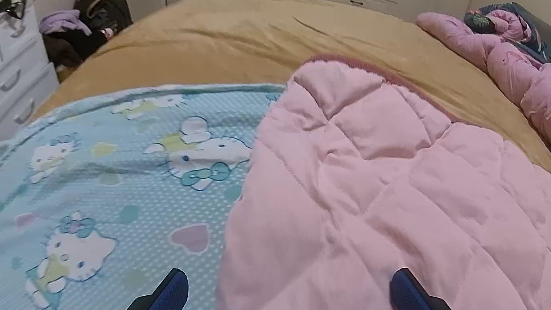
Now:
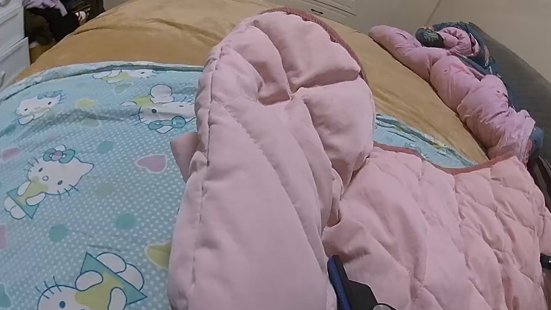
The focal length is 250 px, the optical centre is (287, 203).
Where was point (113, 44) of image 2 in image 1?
[136, 65]
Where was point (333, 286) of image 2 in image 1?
moved
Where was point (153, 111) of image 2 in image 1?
[186, 158]
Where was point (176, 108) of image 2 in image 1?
[215, 150]
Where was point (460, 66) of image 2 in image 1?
[517, 54]
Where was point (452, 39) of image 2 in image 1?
[503, 24]
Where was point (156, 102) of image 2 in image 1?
[189, 141]
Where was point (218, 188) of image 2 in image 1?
moved
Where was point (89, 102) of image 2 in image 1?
[106, 149]
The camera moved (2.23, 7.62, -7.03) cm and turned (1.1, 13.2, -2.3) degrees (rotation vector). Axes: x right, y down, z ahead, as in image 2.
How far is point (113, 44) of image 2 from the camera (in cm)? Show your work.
In image 1: (136, 65)
Lens distortion: too large to triangulate
Depth by eye ≈ 37.5 cm
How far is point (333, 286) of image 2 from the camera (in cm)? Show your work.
In image 1: it moved, so can't triangulate
Depth by eye ≈ 9.5 cm
